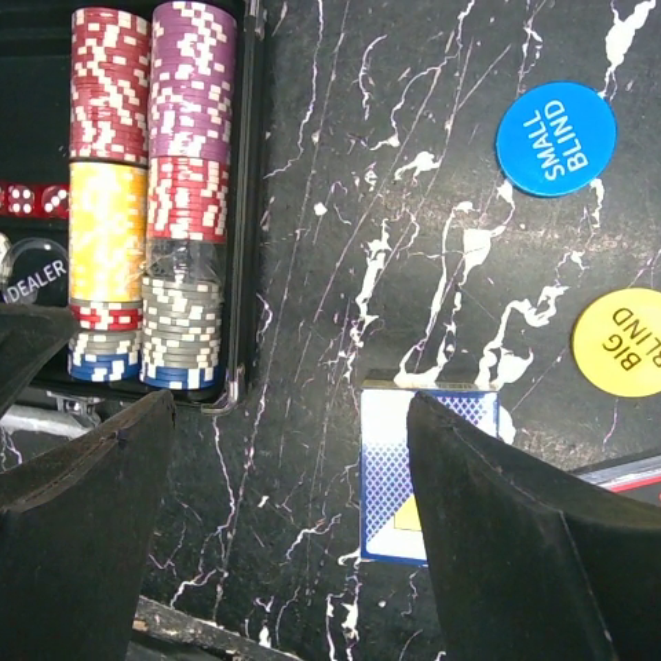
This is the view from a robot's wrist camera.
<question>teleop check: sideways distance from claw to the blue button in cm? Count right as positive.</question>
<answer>12.1</answer>
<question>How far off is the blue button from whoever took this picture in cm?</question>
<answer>24.2</answer>
